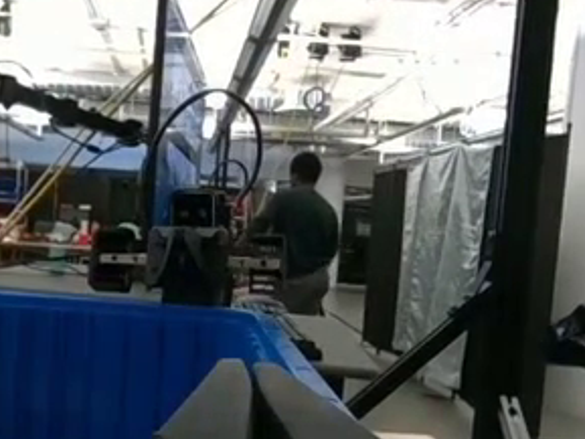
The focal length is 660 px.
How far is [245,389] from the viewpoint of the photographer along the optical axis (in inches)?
3.56

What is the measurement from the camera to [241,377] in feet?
0.317

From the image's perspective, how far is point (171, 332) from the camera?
1.290 feet

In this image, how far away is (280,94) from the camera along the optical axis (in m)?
4.900
